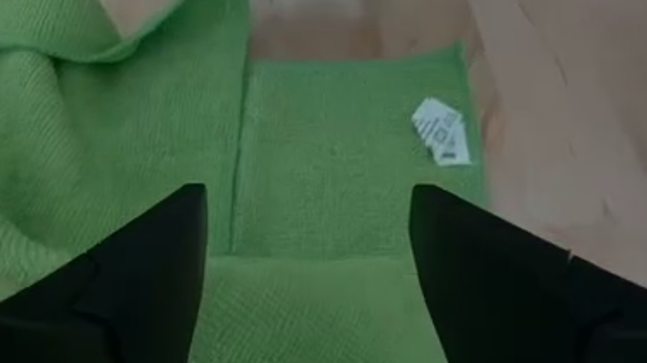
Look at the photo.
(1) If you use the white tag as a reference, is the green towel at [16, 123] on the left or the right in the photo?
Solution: Left
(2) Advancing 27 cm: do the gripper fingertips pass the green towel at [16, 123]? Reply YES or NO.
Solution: YES
